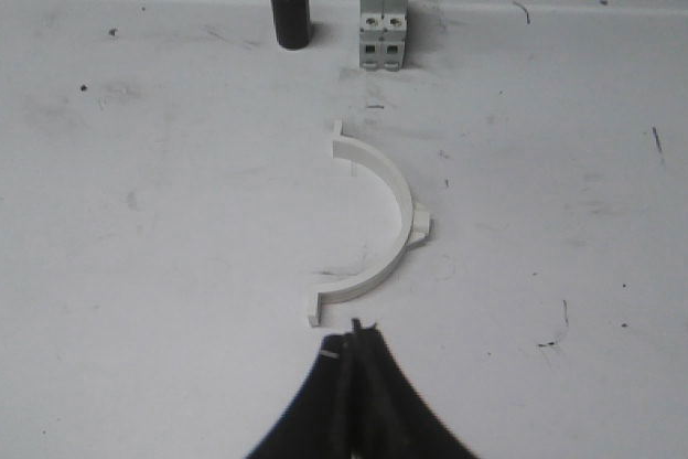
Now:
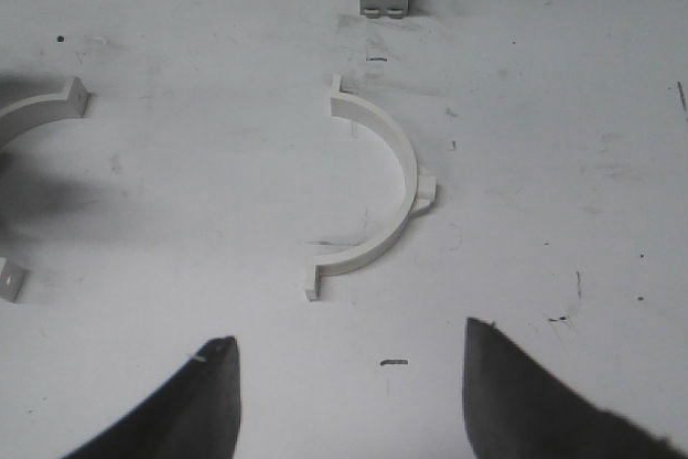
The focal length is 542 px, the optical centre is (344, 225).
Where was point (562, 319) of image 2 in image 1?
[551, 344]
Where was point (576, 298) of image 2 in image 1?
[563, 325]
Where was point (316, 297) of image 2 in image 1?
[318, 323]
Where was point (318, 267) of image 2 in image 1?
[319, 295]
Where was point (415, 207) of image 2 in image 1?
[410, 240]
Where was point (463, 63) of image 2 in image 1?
[454, 110]
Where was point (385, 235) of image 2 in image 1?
[382, 265]
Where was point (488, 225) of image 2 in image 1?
[480, 257]
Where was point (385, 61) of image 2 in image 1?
[382, 108]
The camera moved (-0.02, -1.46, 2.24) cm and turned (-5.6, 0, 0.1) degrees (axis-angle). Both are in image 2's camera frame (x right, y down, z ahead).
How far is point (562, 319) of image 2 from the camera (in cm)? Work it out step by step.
Same point in image 1: (551, 344)
Lens distortion: small
Without the rotation = (551, 344) rotated by (5.6, 0, -0.1) degrees = (548, 289)
Parallax in y = 289 - 319 = -30 px
Pixels from centre = 289 - 225 = 64 px
Depth = (focal length * move down - pixels from centre * move ahead) / parallax = (542 * (-1.46) - 64 * 2.24) / (-30) = (-791.32 - 143.36) / (-30) = -934.68 / (-30) = 31.2 cm
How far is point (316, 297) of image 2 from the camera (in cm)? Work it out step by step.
Same point in image 1: (318, 323)
Lens distortion: small
Without the rotation = (318, 323) rotated by (5.6, 0, -0.1) degrees = (318, 269)
Parallax in y = 269 - 297 = -28 px
Pixels from centre = 269 - 225 = 44 px
Depth = (focal length * move down - pixels from centre * move ahead) / parallax = (542 * (-1.46) - 44 * 2.24) / (-28) = (-791.32 - 98.56) / (-28) = -889.88 / (-28) = 31.8 cm
